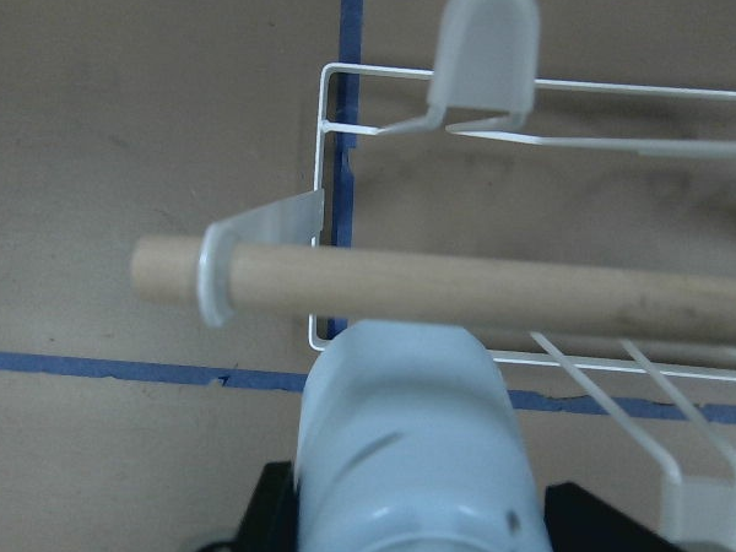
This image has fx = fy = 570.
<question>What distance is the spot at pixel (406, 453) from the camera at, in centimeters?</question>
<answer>Maybe 12.8 centimeters.</answer>
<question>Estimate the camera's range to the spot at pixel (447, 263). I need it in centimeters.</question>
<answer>Estimated at 10.4 centimeters.</answer>
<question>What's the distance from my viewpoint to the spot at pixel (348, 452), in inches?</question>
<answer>It's 5.4 inches away.</answer>
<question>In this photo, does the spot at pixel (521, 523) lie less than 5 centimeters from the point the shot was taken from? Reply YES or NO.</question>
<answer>NO</answer>
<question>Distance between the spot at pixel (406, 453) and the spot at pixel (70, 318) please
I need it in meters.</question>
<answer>I get 0.230 meters.</answer>
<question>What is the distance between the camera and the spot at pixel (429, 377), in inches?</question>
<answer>Around 5.9 inches.</answer>
